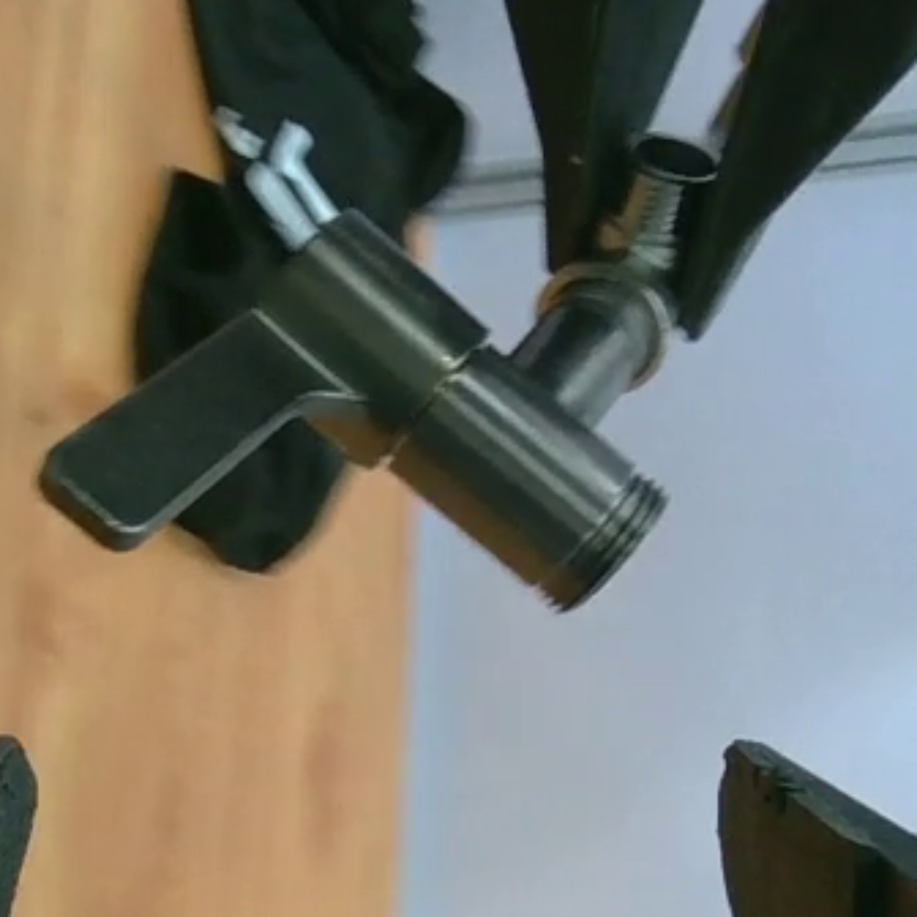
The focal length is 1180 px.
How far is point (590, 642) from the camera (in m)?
0.800
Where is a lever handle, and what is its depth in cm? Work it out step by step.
Pixel: (173, 438)
Opposite edges: (152, 377), (220, 479)
Apparent size = sqrt((220 - 152)**2 + (479 - 377)**2) = 123 px
Actual size ~ 1.7 cm
Depth = focal length * actual size / apparent size = 1180 * 1.7 / 123 = 16.3 cm
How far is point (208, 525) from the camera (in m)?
0.493
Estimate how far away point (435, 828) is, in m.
0.798
